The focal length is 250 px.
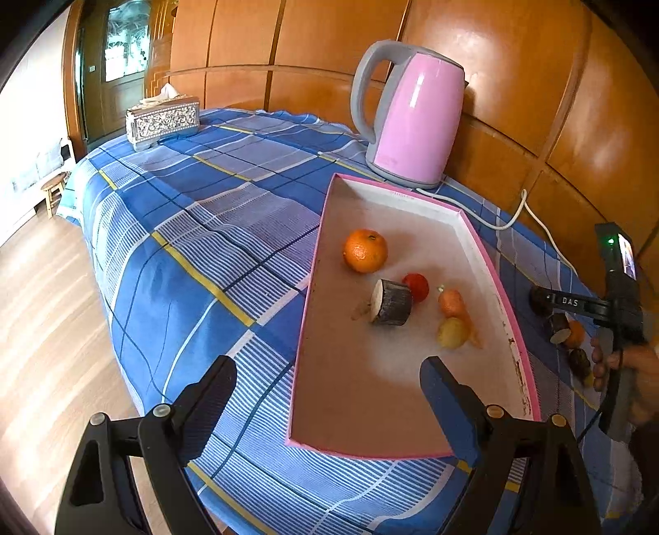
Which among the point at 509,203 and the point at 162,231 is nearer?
the point at 162,231

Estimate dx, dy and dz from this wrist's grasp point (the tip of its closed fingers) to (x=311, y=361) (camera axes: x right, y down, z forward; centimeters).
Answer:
(-1.1, 1.5, 3.3)

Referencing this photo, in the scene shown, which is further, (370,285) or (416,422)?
(370,285)

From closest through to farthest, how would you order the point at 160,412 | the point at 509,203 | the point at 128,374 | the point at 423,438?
the point at 160,412 → the point at 423,438 → the point at 128,374 → the point at 509,203

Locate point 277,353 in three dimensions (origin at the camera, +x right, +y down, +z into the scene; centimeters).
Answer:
(-3.4, 4.5, 16.6)

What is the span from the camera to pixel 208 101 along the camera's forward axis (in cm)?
73.0

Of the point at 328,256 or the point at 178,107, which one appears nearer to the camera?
the point at 328,256

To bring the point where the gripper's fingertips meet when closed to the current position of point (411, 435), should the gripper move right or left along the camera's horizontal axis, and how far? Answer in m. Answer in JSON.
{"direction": "right", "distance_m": 0.055}

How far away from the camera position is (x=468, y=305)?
0.743 ft

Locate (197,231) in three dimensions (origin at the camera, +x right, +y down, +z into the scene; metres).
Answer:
(-0.133, -0.057, 0.232)

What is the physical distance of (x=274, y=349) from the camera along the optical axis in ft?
0.549

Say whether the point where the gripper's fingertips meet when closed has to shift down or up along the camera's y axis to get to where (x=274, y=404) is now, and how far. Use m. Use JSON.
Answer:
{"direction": "down", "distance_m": 0.042}

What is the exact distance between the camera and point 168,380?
172 mm

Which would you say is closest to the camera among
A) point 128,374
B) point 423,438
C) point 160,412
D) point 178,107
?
point 160,412

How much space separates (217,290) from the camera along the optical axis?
188 millimetres

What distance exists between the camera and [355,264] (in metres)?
0.210

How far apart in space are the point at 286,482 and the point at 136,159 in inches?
21.96

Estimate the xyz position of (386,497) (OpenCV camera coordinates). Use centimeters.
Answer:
(4.0, 14.2, 12.4)

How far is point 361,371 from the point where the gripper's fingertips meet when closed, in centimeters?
4.8

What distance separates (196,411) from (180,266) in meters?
0.168

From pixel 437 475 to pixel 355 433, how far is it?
7.0 centimetres

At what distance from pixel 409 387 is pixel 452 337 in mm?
52

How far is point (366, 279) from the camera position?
0.223 m

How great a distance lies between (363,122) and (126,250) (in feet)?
1.238

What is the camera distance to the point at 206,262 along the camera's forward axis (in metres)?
0.206

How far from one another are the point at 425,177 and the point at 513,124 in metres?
0.278

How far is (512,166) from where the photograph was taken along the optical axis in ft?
1.293
